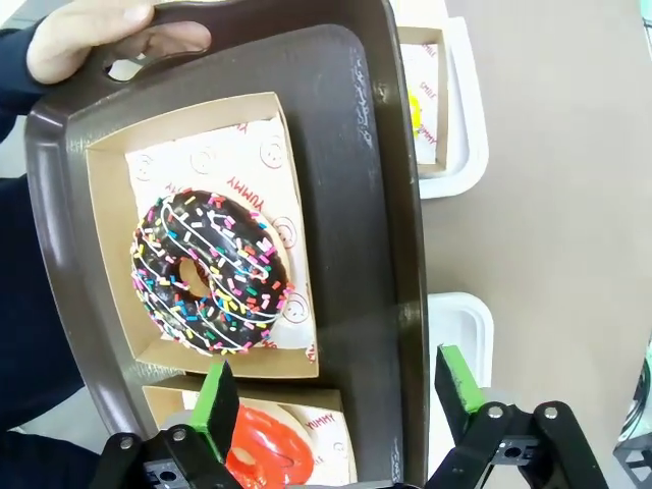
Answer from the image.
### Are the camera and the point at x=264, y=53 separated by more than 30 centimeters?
No.

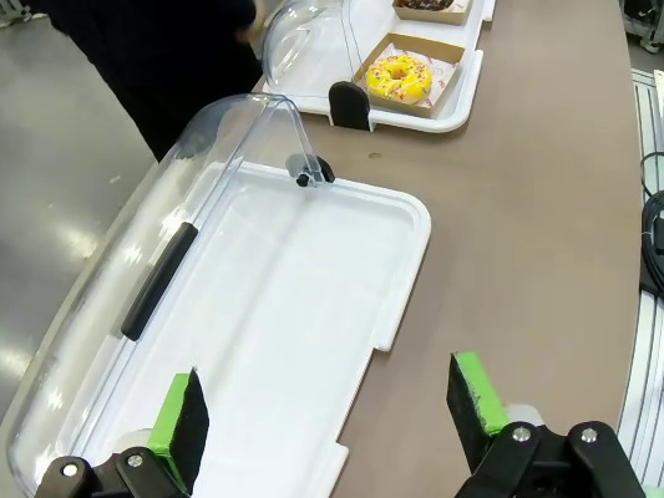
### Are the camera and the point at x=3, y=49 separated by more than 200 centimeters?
Yes.

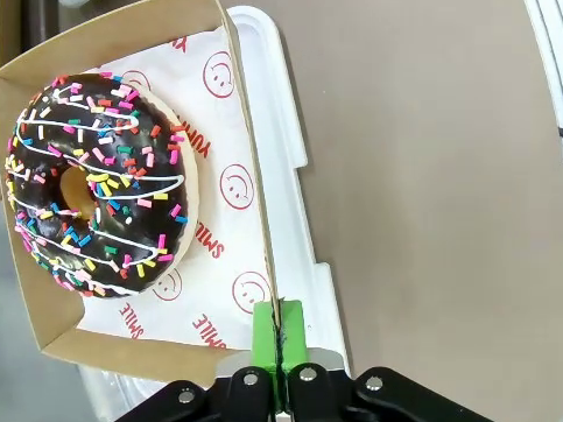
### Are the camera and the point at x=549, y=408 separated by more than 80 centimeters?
No.

